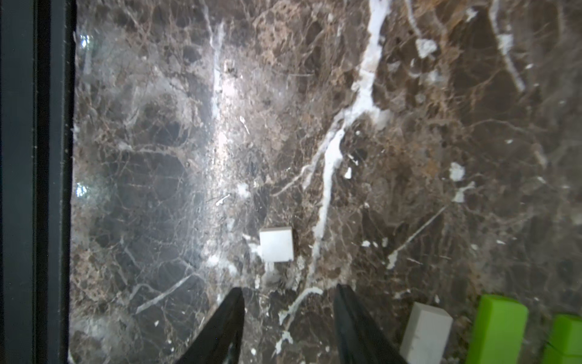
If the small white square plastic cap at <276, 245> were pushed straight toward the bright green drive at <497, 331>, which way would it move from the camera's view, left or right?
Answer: Right
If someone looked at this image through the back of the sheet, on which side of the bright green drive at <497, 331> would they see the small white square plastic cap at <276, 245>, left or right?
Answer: Right
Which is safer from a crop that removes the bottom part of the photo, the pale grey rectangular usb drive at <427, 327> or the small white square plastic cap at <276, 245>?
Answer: The small white square plastic cap
